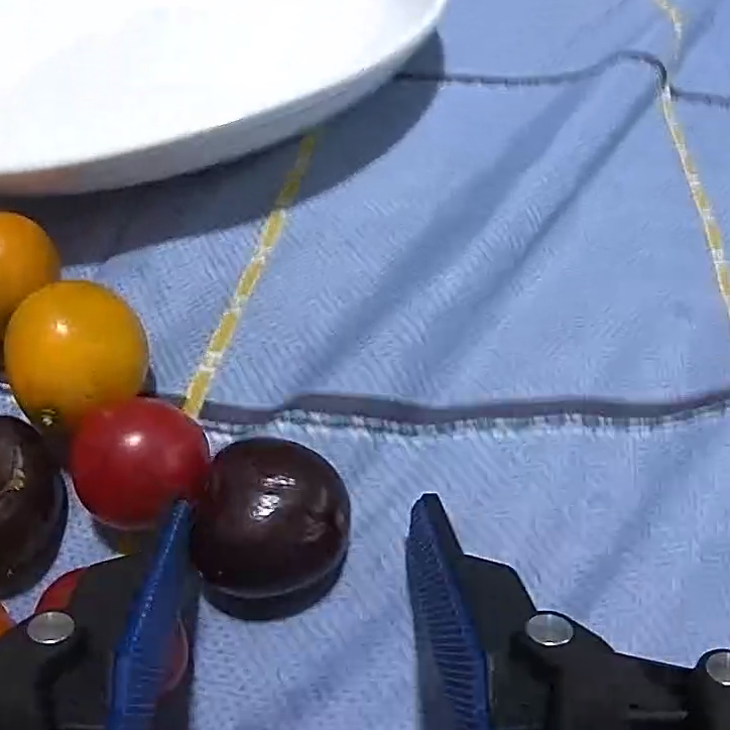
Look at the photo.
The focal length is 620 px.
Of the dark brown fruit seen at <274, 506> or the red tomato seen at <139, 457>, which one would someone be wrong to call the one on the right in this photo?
the red tomato
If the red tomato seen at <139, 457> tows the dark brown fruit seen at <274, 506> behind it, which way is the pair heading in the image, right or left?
left
